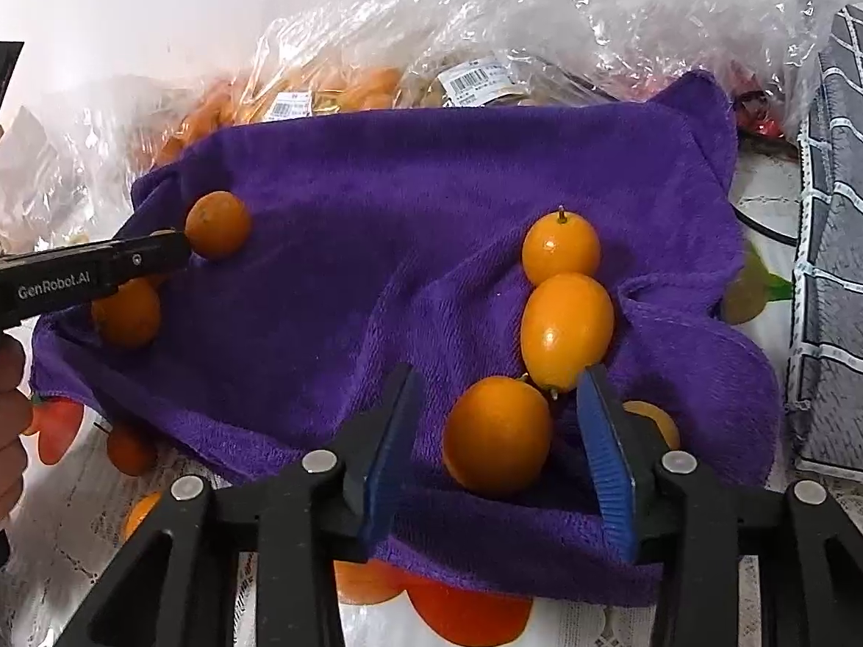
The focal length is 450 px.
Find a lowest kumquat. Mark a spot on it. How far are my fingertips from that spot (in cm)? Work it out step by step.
Where the fingertips would meet: pixel (502, 385), depth ≈ 12.9 cm
Lowest kumquat: pixel (498, 435), depth ≈ 11.6 cm
Forward = object depth - fingertip depth = 11.6 - 12.9 = -1.3 cm
Right of the fingertips ≈ -0.1 cm
Down from the fingertips ≈ 1.1 cm
Total distance = √(forward² + right² + down²) = √((-1.3)² + (-0.1)² + 1.1²) = 1.7 cm
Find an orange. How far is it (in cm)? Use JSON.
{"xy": [217, 224], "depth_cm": 21.7}
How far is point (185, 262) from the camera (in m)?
0.192
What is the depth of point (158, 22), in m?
0.368
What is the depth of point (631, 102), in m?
0.230
